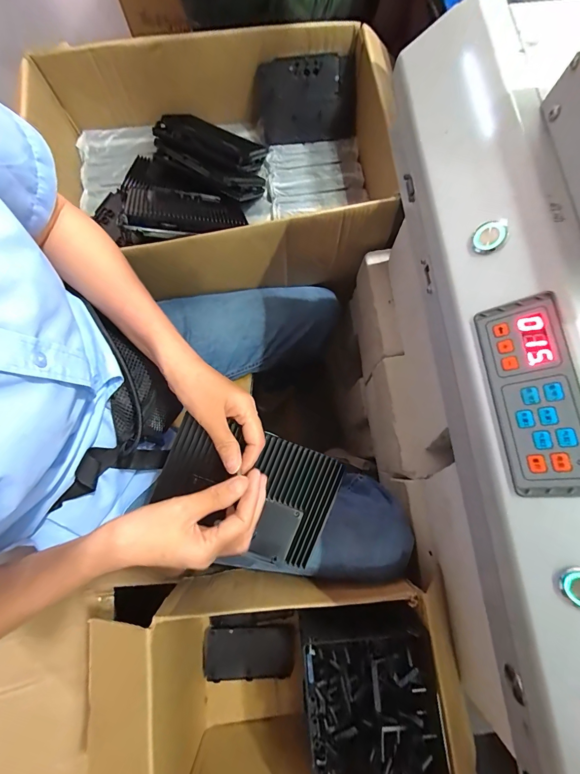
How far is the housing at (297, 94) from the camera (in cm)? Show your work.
Edge pixels: (251, 99), (356, 99)
Actual span ~ 22.4 cm
Apparent span = 356 - 251 = 105 px
Focal length ~ 330 px
Distance = focal length * actual span / apparent span = 330 * 22.4 / 105 = 70.4 cm
